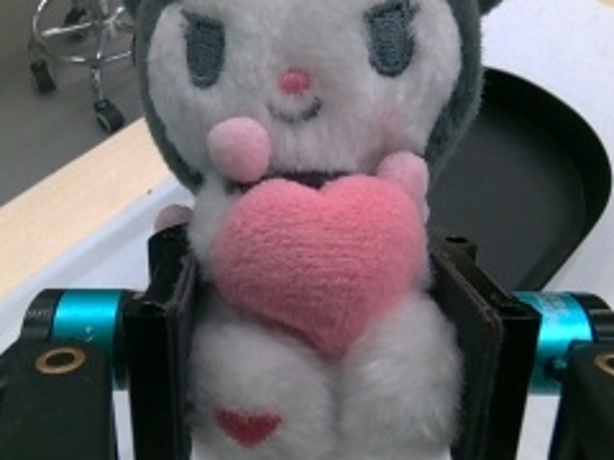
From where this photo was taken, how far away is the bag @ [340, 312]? no bag visible
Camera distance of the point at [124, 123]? 119.2 cm
